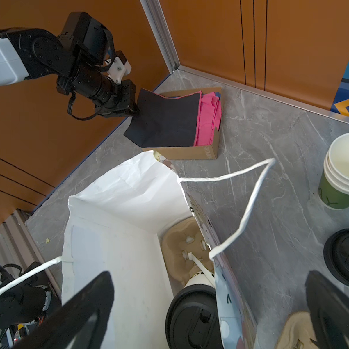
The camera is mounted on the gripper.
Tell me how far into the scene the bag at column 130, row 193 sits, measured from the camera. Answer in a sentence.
In camera coordinates, the bag at column 130, row 193 has a depth of 0.28 meters.

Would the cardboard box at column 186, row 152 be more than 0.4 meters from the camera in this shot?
Yes.

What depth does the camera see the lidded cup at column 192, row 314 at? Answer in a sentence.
The z-distance from the camera to the lidded cup at column 192, row 314 is 0.24 meters.

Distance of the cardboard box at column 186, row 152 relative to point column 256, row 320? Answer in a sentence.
The distance of point column 256, row 320 from the cardboard box at column 186, row 152 is about 0.37 meters.

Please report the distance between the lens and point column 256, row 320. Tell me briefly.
The depth of point column 256, row 320 is 0.33 meters.

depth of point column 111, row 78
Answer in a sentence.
The z-distance from the camera to point column 111, row 78 is 0.46 meters.

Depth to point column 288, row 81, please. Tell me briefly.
Point column 288, row 81 is at a depth of 0.51 meters.

